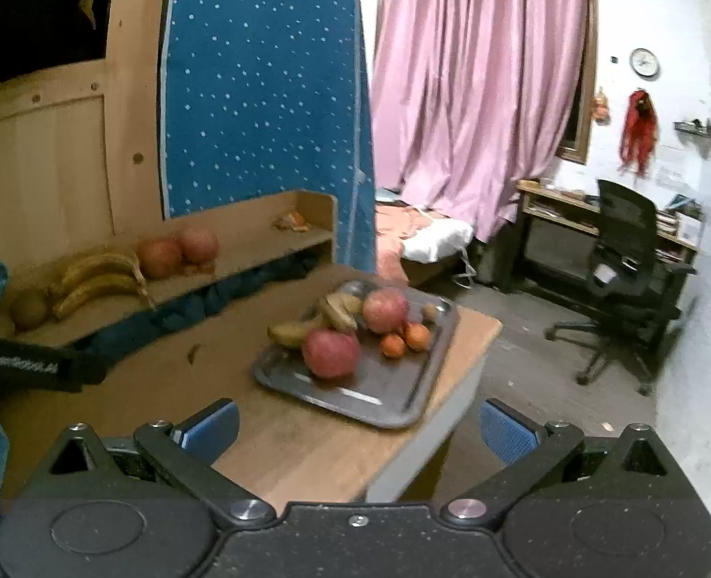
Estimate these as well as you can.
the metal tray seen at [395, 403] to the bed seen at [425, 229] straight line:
1.7 m
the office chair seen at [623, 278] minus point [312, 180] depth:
0.6 m
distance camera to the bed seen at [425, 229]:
2.0 m
